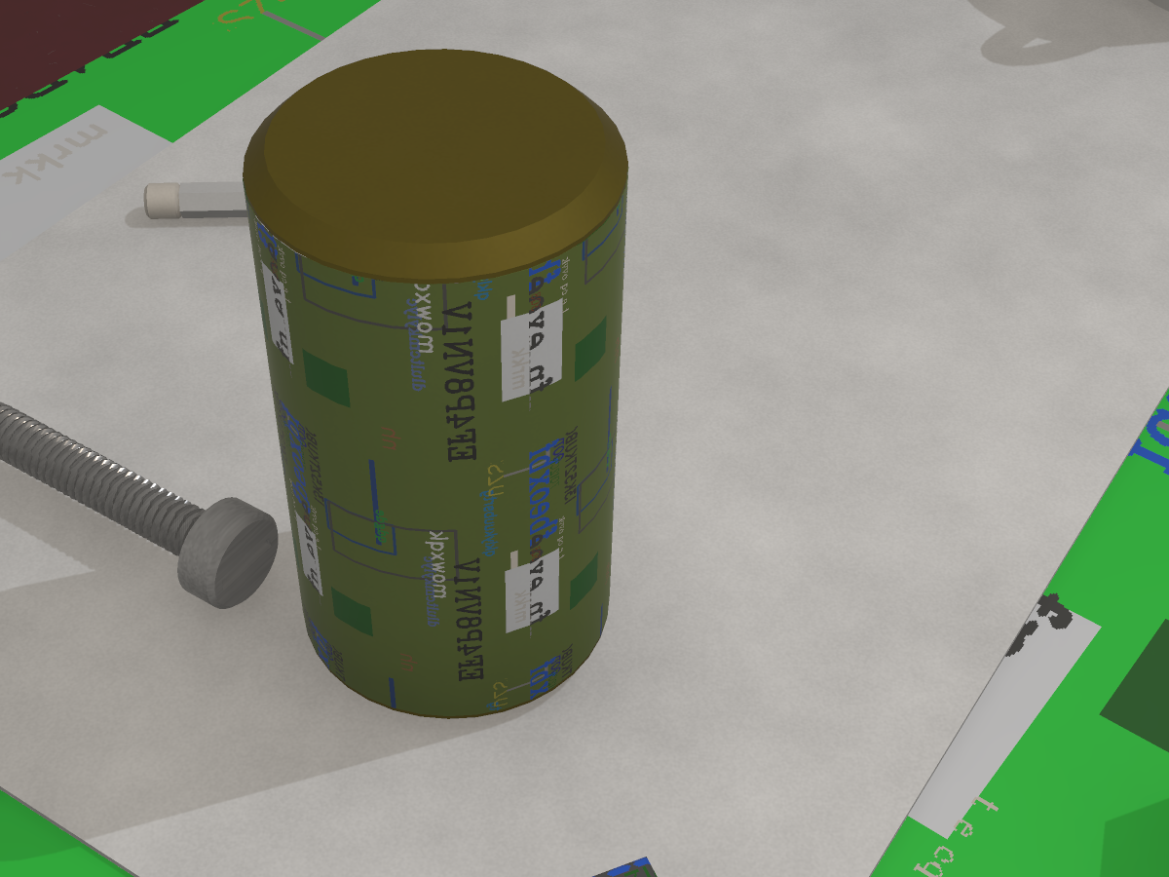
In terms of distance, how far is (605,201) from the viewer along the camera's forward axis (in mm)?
293

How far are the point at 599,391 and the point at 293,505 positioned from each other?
0.067m

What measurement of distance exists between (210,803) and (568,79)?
0.894 feet

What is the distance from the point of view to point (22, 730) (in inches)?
14.14

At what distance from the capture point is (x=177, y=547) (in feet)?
1.247

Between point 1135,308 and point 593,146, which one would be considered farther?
point 1135,308

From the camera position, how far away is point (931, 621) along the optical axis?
0.385m

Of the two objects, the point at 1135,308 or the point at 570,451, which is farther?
the point at 1135,308

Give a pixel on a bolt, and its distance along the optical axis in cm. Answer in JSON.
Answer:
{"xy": [202, 539], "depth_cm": 37.0}

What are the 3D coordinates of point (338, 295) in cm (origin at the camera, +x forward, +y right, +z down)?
(28.6, -4.0, -2.3)

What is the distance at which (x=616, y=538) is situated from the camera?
40.1cm

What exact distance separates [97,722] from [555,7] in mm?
301

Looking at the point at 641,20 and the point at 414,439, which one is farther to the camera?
the point at 641,20

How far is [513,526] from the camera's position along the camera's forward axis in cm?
32.3

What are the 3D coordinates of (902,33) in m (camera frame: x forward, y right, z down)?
(0.561, 0.101, -0.129)

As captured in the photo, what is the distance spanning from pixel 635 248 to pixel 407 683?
0.169 m

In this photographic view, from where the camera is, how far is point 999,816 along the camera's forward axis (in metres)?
0.350

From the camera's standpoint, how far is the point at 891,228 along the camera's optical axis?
48.7cm
